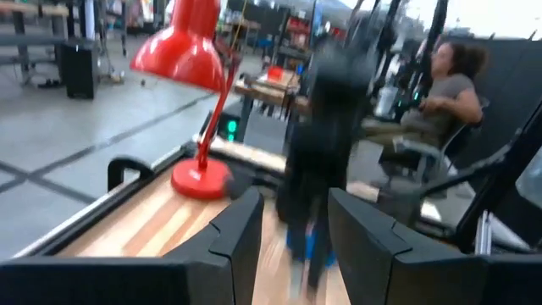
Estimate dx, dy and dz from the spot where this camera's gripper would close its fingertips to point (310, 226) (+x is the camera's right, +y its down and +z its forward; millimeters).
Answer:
(22, 42, 123)

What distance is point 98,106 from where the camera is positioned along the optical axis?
3.001 m

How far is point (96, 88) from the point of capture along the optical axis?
324.1 cm

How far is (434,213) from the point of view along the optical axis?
758 mm

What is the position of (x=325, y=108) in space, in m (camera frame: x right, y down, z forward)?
(0.048, -0.042, 0.247)

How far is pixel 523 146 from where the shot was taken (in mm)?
540

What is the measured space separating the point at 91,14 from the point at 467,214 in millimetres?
4567

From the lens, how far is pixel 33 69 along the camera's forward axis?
10.796 ft

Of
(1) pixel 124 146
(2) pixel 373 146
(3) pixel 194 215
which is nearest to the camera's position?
(3) pixel 194 215

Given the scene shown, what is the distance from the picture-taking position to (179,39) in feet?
1.070

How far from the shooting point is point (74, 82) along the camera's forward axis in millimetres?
2993

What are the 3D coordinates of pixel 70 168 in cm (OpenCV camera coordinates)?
(-144.1, 9.6, 193.6)

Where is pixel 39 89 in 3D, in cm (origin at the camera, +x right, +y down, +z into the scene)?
(-262.8, -73.5, 305.2)

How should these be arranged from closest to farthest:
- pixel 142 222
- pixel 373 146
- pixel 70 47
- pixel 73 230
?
pixel 73 230 → pixel 142 222 → pixel 373 146 → pixel 70 47

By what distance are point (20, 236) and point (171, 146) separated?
1.336 metres

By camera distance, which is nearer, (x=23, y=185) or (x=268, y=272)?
(x=268, y=272)

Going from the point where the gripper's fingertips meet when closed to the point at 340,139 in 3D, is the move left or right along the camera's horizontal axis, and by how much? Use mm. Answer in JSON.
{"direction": "right", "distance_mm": 49}

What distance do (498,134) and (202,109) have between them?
11.477ft

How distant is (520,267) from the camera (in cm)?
3.5

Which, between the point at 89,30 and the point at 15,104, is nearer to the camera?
the point at 15,104

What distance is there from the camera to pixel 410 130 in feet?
5.896

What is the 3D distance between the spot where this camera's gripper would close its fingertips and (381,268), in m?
0.049

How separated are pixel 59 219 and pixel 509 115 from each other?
4.013m

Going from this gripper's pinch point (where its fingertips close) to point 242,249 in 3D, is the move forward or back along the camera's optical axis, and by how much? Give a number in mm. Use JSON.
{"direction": "back", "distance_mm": 44}

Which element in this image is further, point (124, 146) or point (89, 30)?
point (89, 30)

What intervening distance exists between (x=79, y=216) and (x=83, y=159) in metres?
1.944

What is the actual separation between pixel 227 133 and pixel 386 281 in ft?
7.277
